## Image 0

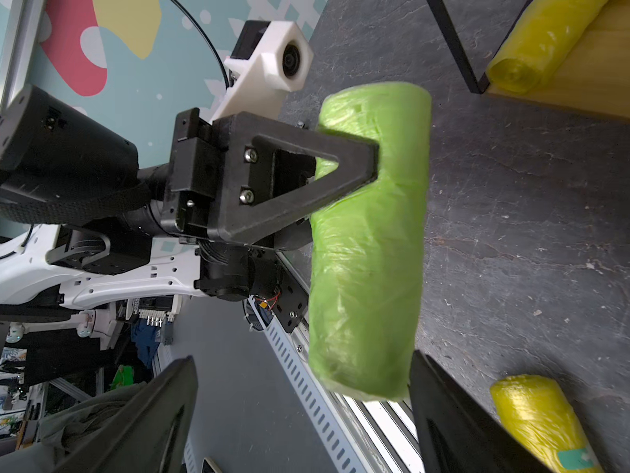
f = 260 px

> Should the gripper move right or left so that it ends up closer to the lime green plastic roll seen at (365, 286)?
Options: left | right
right
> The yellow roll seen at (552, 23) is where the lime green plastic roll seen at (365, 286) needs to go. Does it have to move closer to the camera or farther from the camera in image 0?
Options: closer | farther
farther
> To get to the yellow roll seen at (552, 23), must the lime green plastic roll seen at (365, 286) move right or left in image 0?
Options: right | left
right
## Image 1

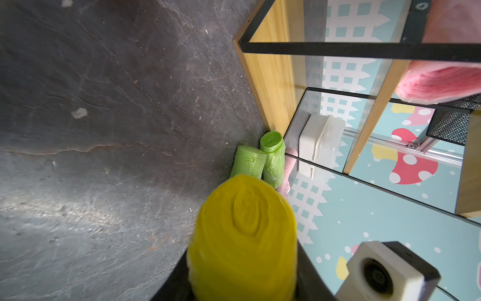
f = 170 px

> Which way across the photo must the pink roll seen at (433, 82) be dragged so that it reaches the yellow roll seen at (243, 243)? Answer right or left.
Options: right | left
left
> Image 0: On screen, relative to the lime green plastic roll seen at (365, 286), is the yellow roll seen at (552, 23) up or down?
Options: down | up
up
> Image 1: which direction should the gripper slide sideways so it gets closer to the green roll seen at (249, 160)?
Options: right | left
right
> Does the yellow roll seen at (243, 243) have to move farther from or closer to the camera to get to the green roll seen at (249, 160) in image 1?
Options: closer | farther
farther
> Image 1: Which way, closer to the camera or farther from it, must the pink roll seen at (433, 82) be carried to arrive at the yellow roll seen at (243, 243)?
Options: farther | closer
closer
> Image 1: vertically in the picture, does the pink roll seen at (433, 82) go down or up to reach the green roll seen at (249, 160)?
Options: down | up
down
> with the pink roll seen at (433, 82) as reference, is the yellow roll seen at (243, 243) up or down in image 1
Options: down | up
down
